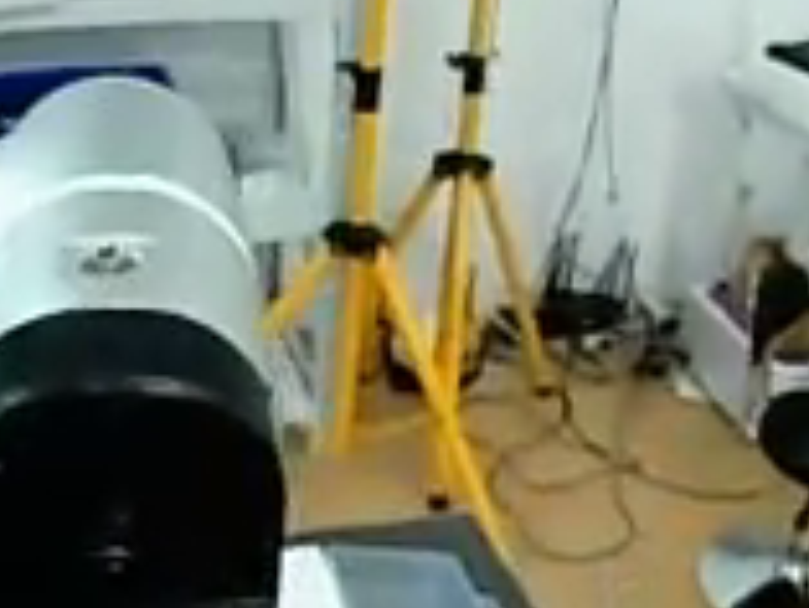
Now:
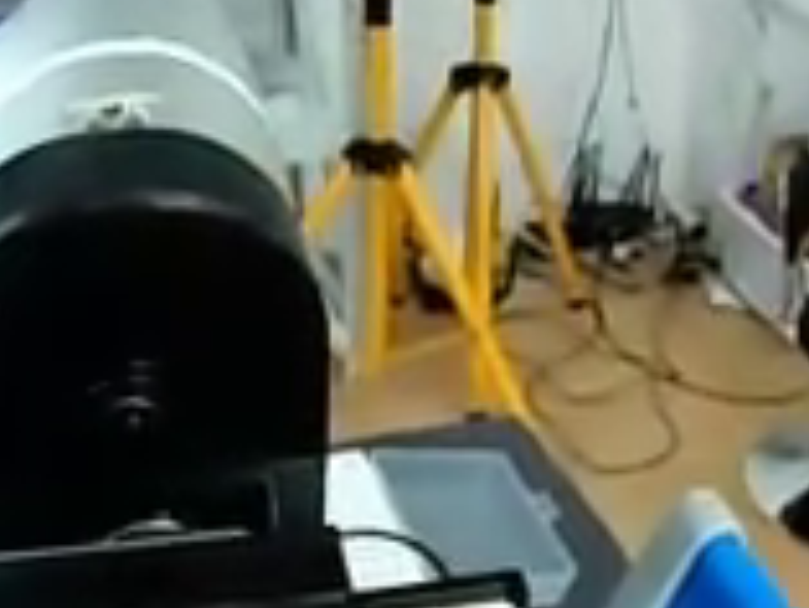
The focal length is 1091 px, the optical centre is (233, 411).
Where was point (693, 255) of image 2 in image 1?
[662, 348]
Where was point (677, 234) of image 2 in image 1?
[647, 327]
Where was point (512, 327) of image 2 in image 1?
[479, 411]
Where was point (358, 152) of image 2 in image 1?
[337, 233]
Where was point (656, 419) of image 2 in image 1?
[615, 511]
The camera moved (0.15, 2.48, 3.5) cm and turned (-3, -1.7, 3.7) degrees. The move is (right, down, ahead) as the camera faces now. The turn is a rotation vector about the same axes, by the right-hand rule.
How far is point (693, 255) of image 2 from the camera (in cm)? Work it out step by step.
Same point in image 1: (662, 348)
Lens distortion: too large to triangulate
Estimated depth: about 258.7 cm
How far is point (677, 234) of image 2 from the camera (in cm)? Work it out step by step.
Same point in image 1: (647, 327)
Lens distortion: too large to triangulate
Estimated depth: about 263.6 cm
